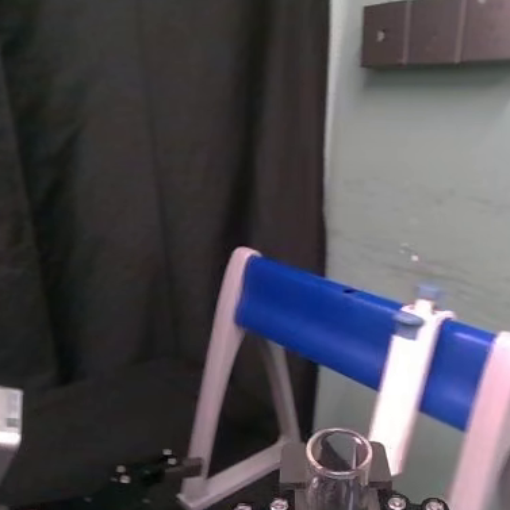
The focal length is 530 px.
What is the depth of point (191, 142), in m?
0.816
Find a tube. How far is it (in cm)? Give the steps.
Position in the image: (337, 452)
Edge pixels: (306, 498), (365, 498)
Size in the image = 365 - 306 = 59 px
Physical size: about 1.5 cm
Depth = focal length * physical size / size in the image = 530 * 1.5 / 59 = 13.5 cm
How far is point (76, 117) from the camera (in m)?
0.719
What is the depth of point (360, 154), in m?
0.910
